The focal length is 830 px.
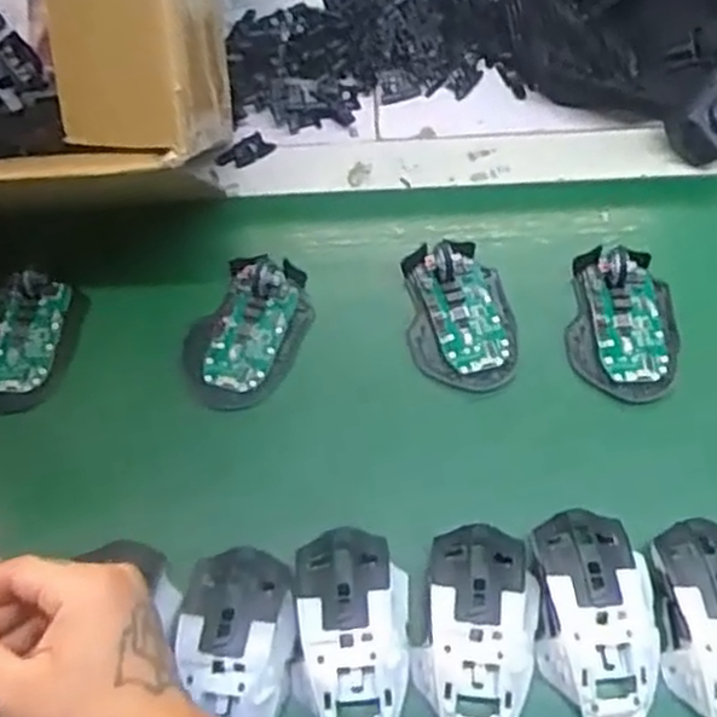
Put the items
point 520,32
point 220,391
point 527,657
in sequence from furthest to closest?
point 520,32 > point 220,391 > point 527,657

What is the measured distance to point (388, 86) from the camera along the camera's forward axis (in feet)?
2.282

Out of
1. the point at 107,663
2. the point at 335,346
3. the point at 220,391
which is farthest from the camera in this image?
the point at 335,346

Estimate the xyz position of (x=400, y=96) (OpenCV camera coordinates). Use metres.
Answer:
(0.035, -0.220, 0.696)

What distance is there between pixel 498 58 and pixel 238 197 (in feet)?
0.845

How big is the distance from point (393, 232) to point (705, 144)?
242 millimetres

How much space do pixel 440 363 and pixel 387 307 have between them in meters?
0.074

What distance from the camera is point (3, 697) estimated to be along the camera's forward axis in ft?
1.146

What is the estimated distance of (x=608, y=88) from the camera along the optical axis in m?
0.678

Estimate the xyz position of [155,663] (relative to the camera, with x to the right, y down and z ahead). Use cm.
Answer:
(-9.1, 13.7, 37.8)

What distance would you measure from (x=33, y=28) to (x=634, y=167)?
478 millimetres

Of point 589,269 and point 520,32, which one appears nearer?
point 589,269

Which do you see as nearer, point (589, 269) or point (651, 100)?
point (589, 269)

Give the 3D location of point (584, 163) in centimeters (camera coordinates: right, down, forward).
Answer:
(17.9, -15.4, 65.5)

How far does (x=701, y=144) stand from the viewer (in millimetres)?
619

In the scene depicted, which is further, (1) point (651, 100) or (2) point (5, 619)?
(1) point (651, 100)

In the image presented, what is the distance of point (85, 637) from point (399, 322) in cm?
33.3

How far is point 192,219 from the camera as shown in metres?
0.638

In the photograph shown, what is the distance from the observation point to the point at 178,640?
455mm

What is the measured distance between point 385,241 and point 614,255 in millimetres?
166

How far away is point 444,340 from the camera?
1.881 ft

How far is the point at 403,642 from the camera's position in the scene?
0.458 m

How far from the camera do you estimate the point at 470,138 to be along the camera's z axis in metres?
0.673
